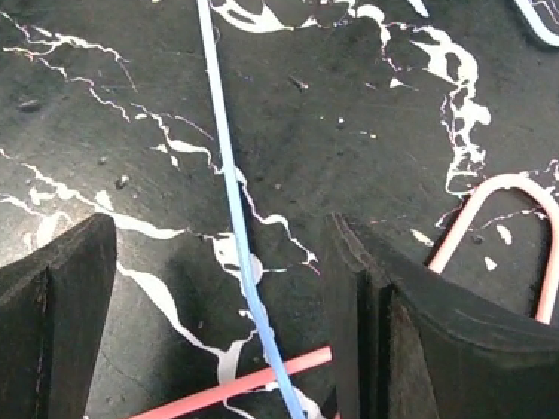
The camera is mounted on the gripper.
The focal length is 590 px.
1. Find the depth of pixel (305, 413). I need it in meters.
~0.192 m.
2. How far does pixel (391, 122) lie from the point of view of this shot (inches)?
~8.3 in.
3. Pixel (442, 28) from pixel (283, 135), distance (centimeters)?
~7.4 cm.
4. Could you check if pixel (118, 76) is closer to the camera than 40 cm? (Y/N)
Y.
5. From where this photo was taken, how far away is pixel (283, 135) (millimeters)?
~206 mm.
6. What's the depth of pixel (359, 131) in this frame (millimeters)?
~208 mm.
